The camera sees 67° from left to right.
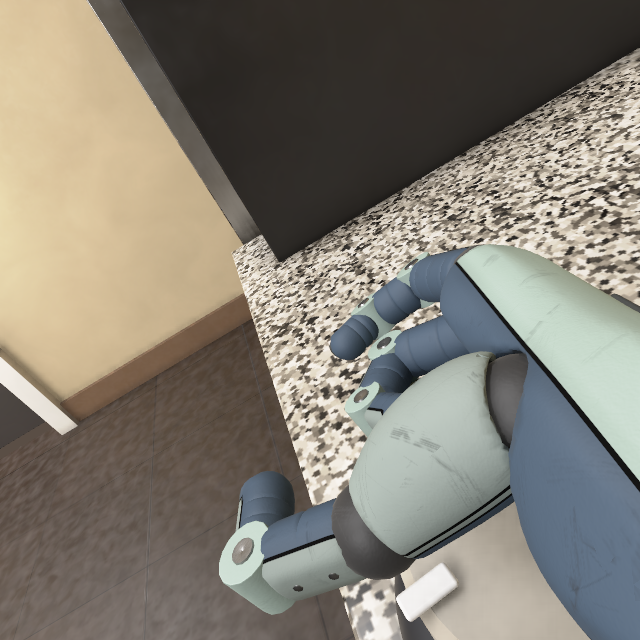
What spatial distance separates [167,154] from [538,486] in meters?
2.10

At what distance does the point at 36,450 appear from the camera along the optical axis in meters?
2.34

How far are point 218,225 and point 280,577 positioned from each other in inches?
83.82

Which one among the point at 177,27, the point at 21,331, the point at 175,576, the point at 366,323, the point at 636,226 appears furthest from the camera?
the point at 21,331

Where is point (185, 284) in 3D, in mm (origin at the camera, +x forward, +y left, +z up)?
(2210, 611, 161)

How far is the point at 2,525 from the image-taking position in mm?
1980

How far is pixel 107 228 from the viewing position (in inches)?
79.31

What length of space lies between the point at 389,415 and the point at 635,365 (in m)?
0.04

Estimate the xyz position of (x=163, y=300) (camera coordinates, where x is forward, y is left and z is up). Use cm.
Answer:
(221.6, 71.3, 8.9)

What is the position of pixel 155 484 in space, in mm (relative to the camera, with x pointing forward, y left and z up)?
(1733, 586, -586)

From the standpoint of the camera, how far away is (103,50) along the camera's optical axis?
1.74 metres

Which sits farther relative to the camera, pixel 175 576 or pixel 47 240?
pixel 47 240

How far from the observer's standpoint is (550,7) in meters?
0.45

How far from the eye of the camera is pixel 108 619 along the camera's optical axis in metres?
1.37

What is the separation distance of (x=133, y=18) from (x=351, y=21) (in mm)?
177

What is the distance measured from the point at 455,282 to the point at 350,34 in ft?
1.29

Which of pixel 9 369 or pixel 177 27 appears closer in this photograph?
pixel 177 27

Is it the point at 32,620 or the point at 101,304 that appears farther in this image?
the point at 101,304

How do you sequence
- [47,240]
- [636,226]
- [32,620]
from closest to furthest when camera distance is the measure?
[636,226] → [32,620] → [47,240]

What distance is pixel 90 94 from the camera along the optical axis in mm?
1790

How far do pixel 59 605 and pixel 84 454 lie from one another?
2.331 ft

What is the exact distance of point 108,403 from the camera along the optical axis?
7.727 ft

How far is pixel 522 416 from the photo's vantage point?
0.232 ft
